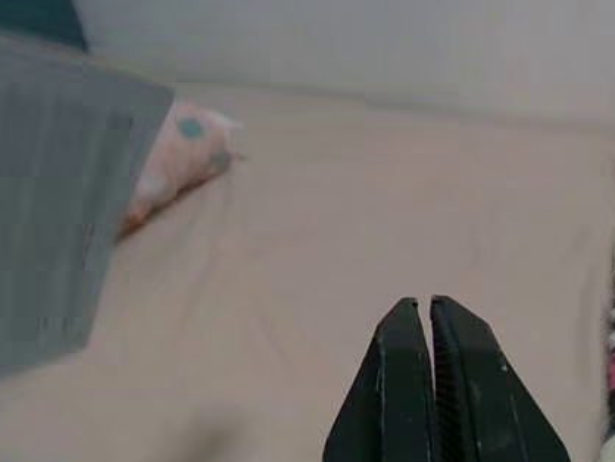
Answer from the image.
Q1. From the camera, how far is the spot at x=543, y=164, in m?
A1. 0.856

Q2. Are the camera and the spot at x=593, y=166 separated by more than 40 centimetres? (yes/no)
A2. Yes.

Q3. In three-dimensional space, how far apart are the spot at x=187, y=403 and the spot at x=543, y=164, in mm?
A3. 599

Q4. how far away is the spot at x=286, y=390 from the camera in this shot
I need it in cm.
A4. 57.6

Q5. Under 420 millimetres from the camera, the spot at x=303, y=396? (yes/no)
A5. No.

